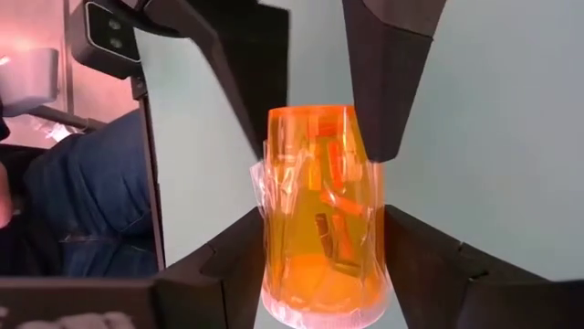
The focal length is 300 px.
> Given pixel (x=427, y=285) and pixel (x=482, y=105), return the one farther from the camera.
Pixel (x=482, y=105) sits farther back.
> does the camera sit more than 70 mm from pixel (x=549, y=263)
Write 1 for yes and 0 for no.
1
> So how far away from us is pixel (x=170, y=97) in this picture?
Roughly 235 mm from the viewpoint.
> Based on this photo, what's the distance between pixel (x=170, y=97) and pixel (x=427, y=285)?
Close to 226 mm.
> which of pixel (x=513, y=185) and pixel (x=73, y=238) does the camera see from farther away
Probably pixel (x=73, y=238).
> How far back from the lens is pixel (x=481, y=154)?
I'd say 136 mm.
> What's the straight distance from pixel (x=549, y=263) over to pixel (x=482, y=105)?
Roughly 73 mm.
